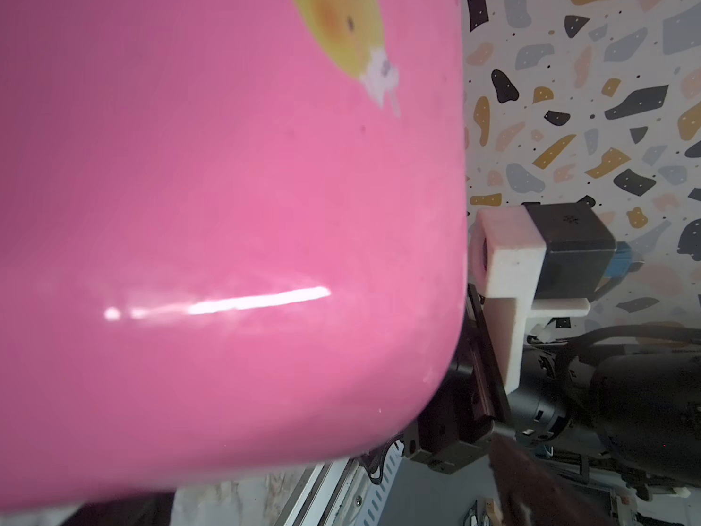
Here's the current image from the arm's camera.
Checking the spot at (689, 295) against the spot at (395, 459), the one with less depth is the spot at (395, 459).
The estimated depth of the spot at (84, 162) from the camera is 42 mm.
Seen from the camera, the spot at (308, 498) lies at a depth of 304 mm.
